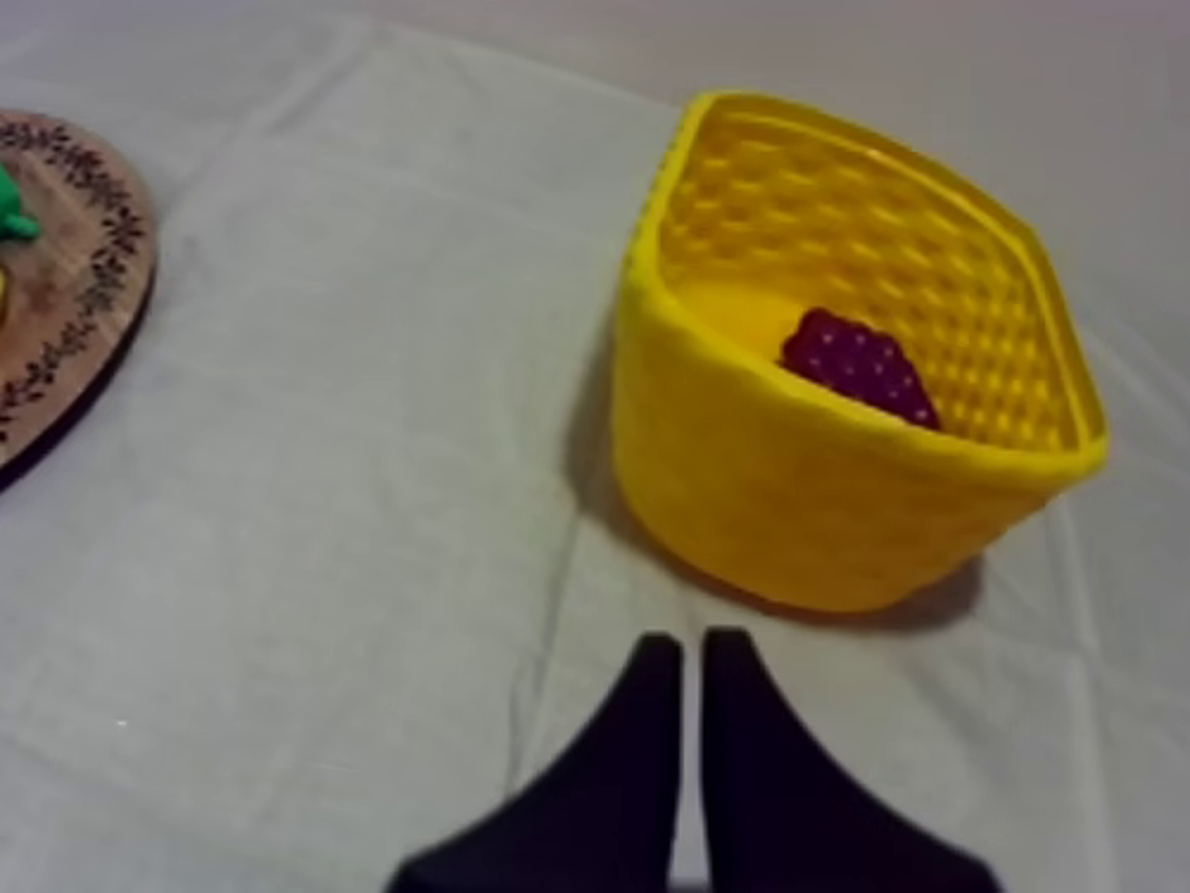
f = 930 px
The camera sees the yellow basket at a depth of 11 in.
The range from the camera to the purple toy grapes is 15 in.
